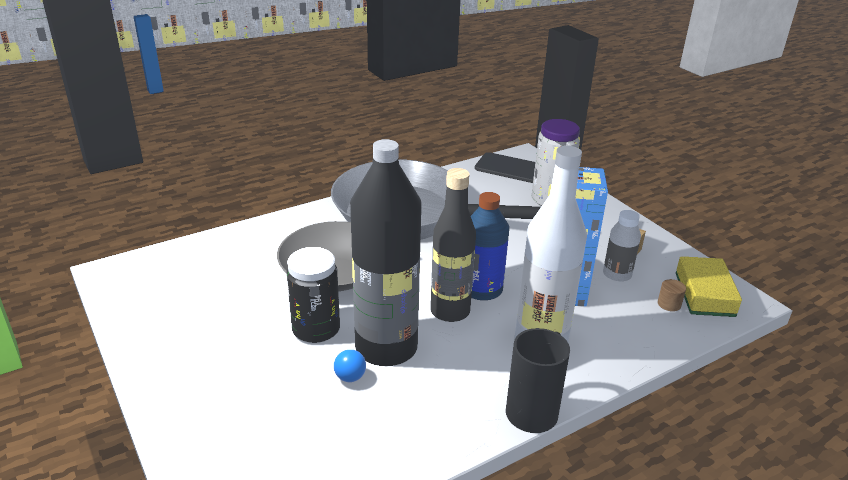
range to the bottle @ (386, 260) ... 91cm
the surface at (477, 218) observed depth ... 108cm
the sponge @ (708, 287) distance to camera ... 112cm
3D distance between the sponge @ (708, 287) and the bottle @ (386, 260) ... 52cm
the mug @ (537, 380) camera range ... 87cm
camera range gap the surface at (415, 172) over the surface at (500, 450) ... 52cm
